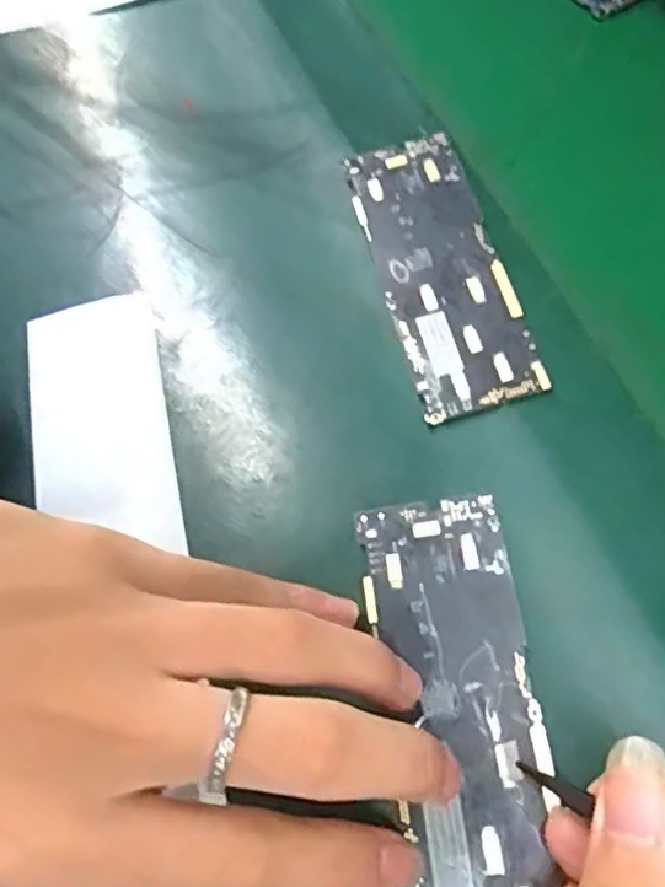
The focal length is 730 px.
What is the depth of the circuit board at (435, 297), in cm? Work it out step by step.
Edges: (402, 142), (492, 408)
Real size ≈ 10.5 cm
Apparent size = √((492 − 402)² + (408 − 142)²) = 281 px
Depth = focal length × real size / apparent size = 730 × 10.5 / 281 = 27.3 cm
